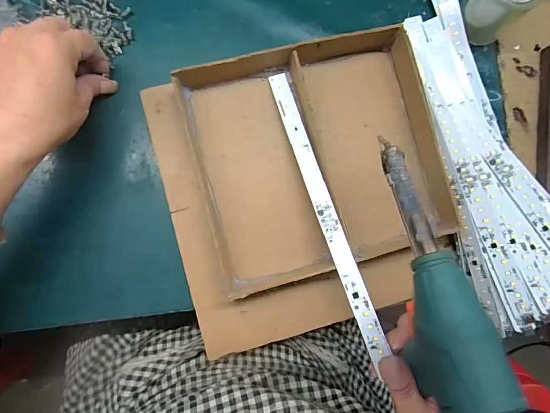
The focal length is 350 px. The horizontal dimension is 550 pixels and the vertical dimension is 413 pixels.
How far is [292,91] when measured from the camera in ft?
1.100

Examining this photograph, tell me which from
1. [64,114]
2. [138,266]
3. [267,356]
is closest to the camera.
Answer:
[64,114]

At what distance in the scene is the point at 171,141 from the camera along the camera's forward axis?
1.062ft

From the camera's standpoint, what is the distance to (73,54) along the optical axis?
0.850 feet

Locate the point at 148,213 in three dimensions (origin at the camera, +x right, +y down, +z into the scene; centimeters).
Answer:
(-11.7, 0.6, 32.1)

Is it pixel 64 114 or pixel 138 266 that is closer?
pixel 64 114

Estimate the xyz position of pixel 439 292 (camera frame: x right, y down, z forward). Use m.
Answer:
(0.095, 0.050, 0.200)

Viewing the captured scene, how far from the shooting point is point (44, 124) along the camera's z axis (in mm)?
241

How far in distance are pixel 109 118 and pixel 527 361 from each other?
4.619 ft

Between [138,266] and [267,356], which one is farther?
[267,356]

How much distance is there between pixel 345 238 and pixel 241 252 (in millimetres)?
97

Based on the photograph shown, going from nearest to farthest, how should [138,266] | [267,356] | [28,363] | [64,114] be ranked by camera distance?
[64,114]
[138,266]
[267,356]
[28,363]

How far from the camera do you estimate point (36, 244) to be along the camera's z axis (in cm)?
31.5

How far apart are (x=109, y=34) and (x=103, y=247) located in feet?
0.648

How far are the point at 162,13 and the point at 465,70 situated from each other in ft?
1.004

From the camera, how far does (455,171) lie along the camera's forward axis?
0.328 metres

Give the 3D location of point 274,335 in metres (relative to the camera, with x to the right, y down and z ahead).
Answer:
(-0.001, 0.118, 0.319)

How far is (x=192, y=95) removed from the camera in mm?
327

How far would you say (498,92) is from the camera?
0.353m

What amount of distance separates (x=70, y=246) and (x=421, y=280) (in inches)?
11.61

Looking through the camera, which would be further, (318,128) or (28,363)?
(28,363)

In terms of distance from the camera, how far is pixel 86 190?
1.060 feet

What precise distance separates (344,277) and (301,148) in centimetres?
12.3
